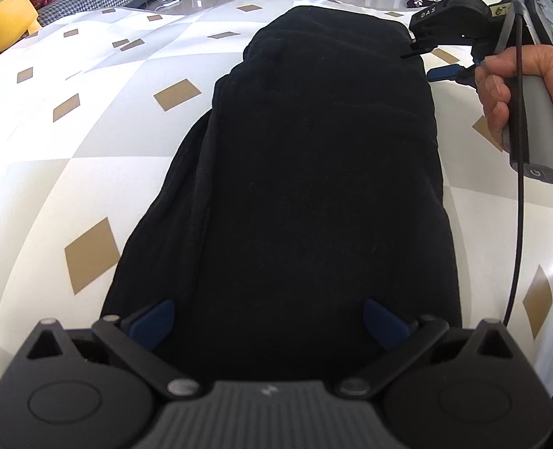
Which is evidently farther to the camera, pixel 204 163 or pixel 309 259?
pixel 204 163

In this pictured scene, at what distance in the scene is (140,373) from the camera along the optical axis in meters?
0.060

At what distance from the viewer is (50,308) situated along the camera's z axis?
0.152 meters

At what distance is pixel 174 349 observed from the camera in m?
0.123

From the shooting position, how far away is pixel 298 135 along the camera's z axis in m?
0.192

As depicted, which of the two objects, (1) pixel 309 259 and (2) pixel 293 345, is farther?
(1) pixel 309 259

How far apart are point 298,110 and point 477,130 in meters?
0.208

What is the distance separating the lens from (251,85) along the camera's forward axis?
22.1 centimetres

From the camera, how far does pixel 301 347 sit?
12.6cm

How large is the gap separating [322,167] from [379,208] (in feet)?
0.144

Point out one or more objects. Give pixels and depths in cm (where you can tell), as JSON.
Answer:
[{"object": "folded garment", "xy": [301, 182], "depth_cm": 17.2}, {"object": "tablecloth", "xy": [67, 182], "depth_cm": 21.5}, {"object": "chair", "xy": [1, 27]}]

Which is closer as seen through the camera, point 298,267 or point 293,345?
point 293,345

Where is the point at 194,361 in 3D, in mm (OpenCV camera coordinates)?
(-38, 63, 120)

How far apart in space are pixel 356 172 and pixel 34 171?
0.314 meters

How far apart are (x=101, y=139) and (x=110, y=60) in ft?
0.737

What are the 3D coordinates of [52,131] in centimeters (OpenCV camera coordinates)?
(-27.3, -11.7, 26.3)

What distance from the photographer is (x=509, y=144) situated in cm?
15.6

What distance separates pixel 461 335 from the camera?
0.254 feet
